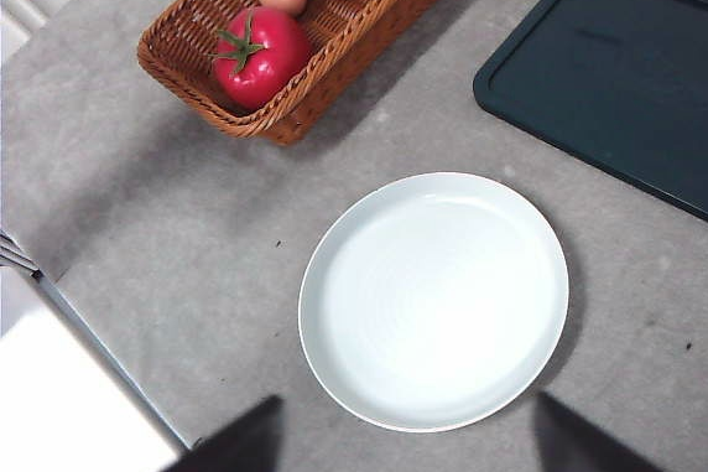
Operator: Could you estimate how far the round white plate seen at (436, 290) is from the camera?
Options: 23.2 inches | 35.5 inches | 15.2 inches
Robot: 15.2 inches
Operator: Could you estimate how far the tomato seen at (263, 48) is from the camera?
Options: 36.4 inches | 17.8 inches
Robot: 17.8 inches
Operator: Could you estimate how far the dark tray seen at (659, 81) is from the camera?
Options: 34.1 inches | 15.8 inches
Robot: 15.8 inches
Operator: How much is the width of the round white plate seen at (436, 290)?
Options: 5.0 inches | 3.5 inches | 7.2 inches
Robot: 7.2 inches
